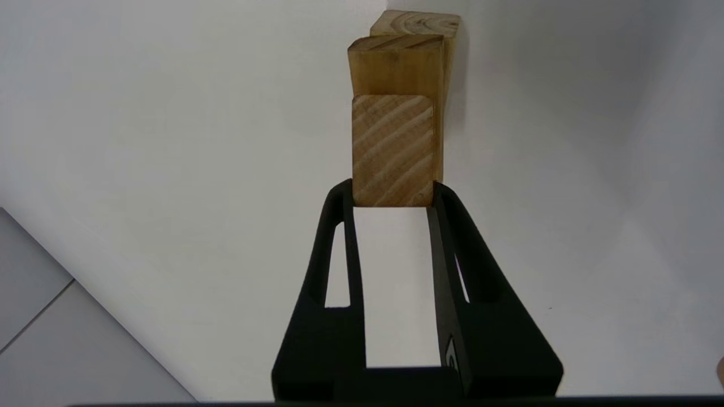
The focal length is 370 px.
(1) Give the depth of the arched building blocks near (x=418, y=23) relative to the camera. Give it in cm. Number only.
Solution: 13
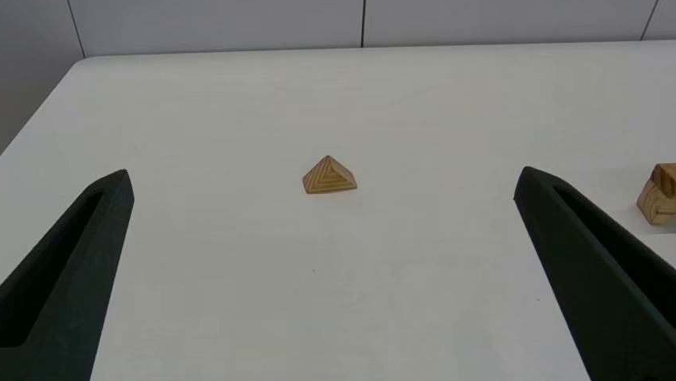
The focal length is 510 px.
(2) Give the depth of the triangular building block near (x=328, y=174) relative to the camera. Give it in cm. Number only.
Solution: 47
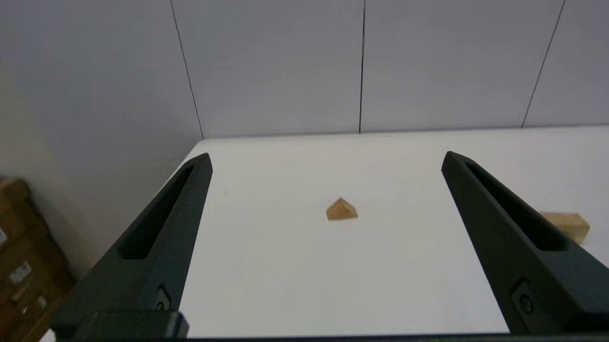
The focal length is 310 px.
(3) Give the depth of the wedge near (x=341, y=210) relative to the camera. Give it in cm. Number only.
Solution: 48
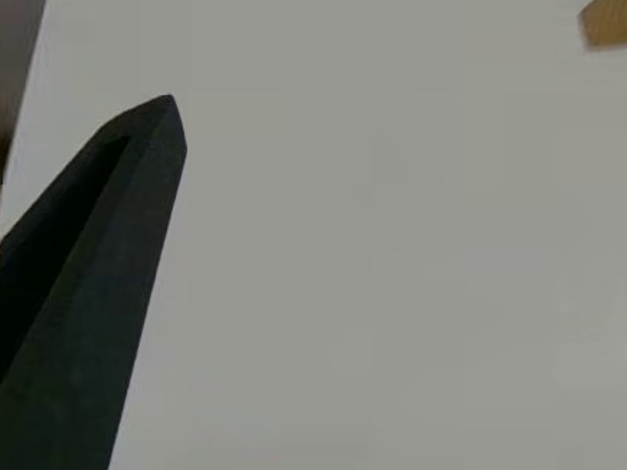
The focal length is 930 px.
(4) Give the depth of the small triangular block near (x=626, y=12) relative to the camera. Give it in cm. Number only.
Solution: 44
